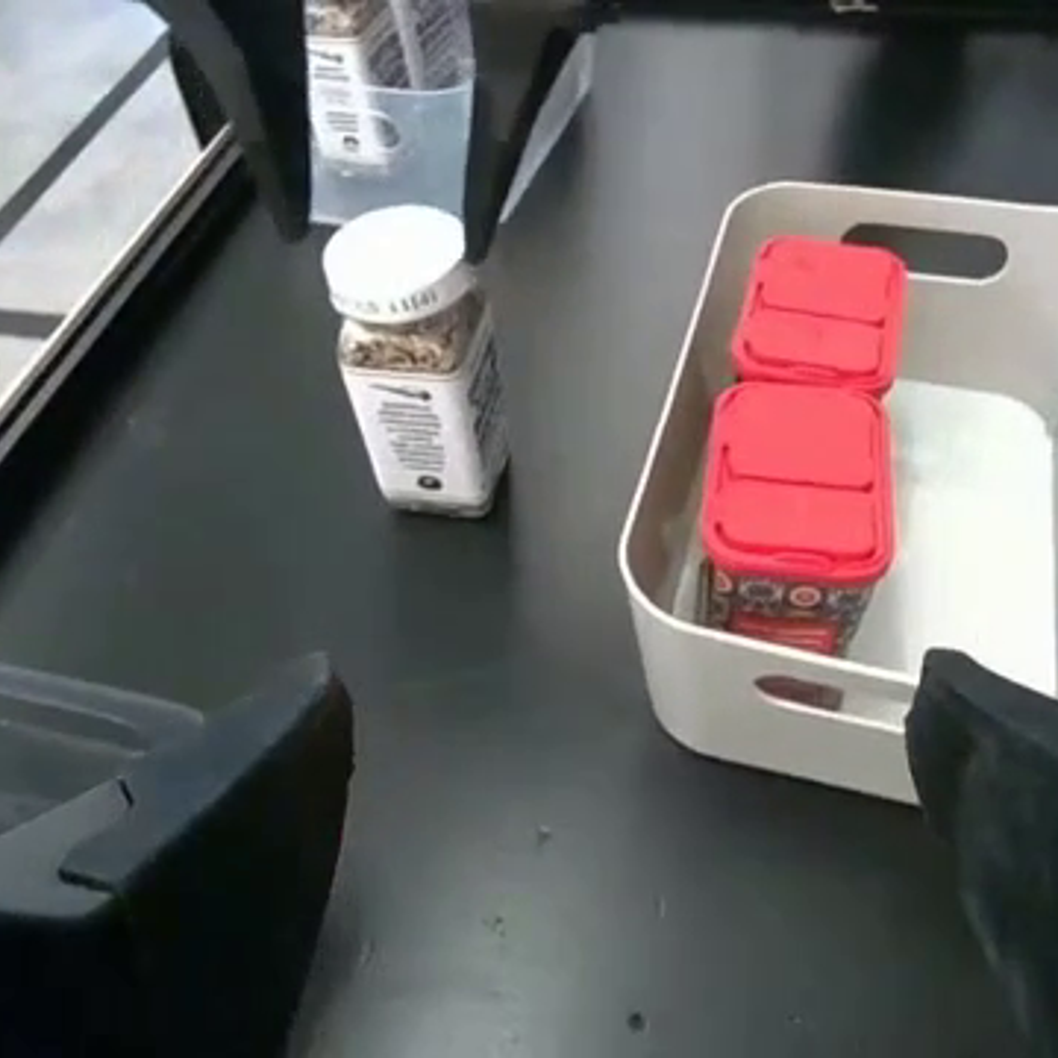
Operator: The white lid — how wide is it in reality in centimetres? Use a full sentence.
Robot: The estimated width of the white lid is 4.2 cm.
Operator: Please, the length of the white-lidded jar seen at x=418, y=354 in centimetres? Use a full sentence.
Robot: In the real world, the longest dimension of the white-lidded jar seen at x=418, y=354 is about 11.2 cm.
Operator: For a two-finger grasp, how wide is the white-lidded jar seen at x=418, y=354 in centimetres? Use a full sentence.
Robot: Width-wise, the white-lidded jar seen at x=418, y=354 comes in at 5.1 cm.
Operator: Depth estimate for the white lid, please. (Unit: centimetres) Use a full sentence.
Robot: The white lid is at a depth of 28.3 cm.
